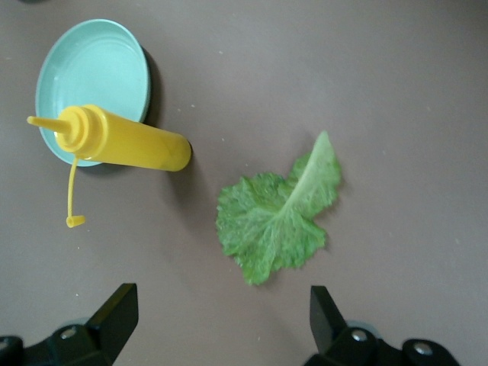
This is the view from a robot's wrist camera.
Which side should I shove the yellow mustard bottle seen at [122, 141] from, left or right, so it slides out of the frame across the more distant side edge?
Answer: left
Keeping the ruffled green lettuce leaf seen at [274, 217] visible while masking the yellow mustard bottle seen at [122, 141], from which side of the image should a card slide in: right or left?
Answer: left
